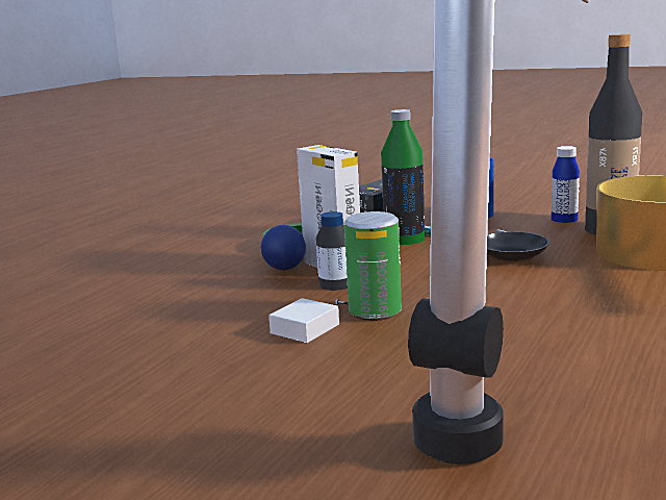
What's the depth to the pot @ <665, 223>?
105.0 centimetres
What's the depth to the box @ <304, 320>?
90.9 centimetres
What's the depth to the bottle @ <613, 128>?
118.4 centimetres
